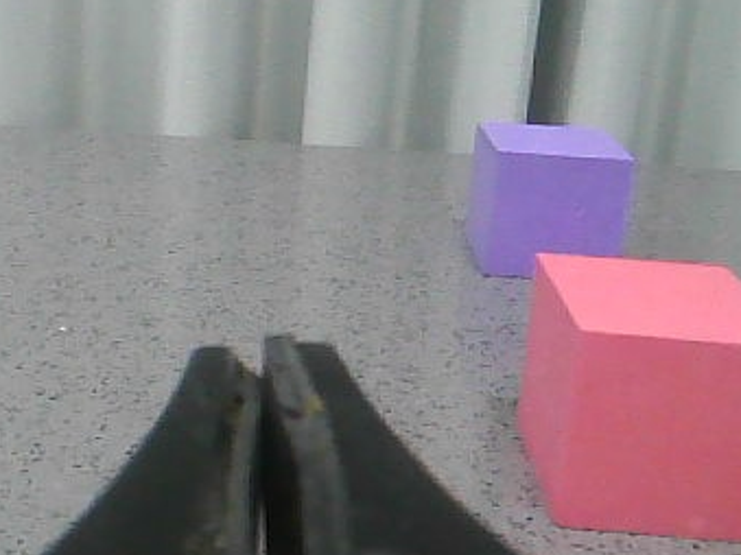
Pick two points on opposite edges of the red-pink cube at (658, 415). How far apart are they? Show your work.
Actual size ≈ 8.1 cm
Edges: (649, 531), (672, 264)
Size in the image = √((672 − 649)² + (531 − 264)²) = 268 px
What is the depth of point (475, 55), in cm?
71.2
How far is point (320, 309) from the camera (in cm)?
44.2
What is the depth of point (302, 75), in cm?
73.8
